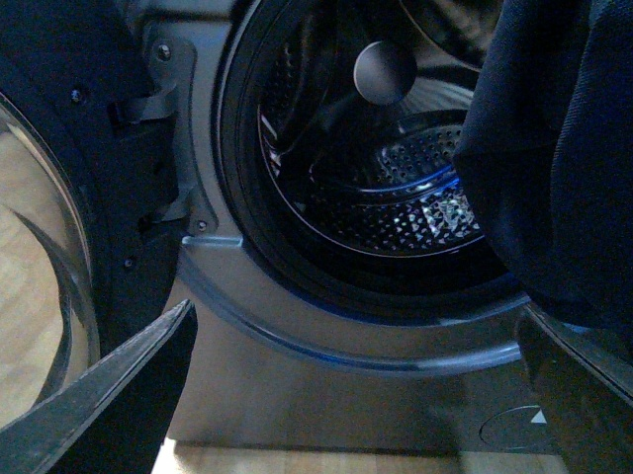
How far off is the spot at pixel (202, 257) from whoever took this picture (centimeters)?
37.8
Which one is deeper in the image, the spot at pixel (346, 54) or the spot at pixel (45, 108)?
spot at pixel (346, 54)
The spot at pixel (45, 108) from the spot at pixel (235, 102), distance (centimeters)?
13.5
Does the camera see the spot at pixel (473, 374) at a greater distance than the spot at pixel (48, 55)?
Yes.
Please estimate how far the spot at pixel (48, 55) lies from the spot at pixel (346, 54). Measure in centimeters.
48.1
